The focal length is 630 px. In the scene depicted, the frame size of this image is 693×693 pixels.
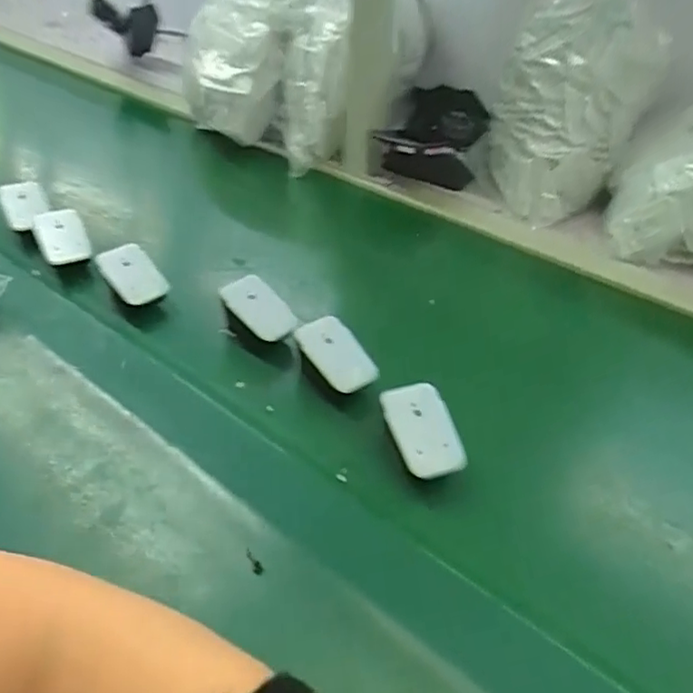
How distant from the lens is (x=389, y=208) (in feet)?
2.37

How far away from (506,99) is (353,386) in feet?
1.26

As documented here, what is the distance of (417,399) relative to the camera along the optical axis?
0.45 meters

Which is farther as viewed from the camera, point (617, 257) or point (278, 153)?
point (278, 153)

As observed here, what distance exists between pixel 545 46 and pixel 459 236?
204mm

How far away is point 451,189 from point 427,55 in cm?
16.1

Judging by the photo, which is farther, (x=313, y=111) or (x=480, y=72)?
(x=480, y=72)

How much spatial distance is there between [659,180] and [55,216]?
23.21 inches

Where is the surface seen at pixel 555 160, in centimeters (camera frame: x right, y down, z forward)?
(21.2, -18.9, 63.9)

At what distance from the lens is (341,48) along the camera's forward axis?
0.67m

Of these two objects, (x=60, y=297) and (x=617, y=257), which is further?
(x=617, y=257)

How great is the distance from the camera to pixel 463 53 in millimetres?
784

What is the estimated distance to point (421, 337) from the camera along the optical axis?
0.83 m

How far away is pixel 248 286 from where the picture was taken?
0.55m

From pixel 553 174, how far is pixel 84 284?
485 mm

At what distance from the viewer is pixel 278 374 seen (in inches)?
20.97

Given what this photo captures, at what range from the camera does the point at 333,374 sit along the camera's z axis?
19.46 inches

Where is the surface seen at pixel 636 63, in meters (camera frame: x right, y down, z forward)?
(0.295, -0.288, 0.645)

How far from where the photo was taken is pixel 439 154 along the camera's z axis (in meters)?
0.70

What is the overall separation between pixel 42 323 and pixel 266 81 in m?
0.38

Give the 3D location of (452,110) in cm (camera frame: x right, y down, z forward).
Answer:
(14.1, -31.6, 84.0)

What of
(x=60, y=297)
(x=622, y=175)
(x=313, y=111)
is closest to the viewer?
(x=60, y=297)

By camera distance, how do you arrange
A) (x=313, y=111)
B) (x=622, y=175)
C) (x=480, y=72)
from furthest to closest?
(x=480, y=72), (x=313, y=111), (x=622, y=175)
